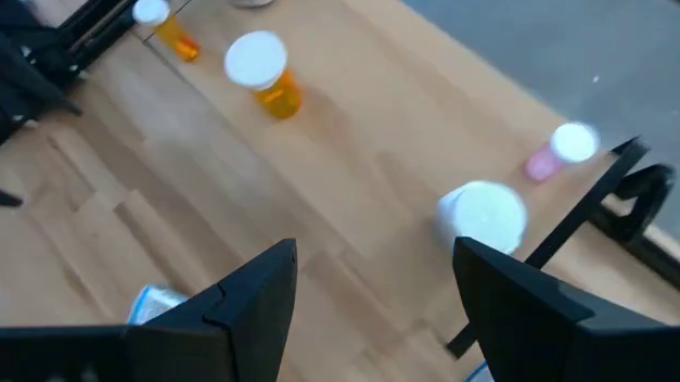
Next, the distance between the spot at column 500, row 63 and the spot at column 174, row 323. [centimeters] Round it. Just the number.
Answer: 154
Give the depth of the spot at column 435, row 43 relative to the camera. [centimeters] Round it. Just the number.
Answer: 32
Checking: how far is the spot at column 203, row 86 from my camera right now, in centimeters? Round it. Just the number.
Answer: 34
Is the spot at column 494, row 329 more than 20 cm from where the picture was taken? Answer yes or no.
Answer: no
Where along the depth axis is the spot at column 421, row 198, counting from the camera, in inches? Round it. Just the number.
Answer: 11
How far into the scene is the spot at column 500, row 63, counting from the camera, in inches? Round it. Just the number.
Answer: 53
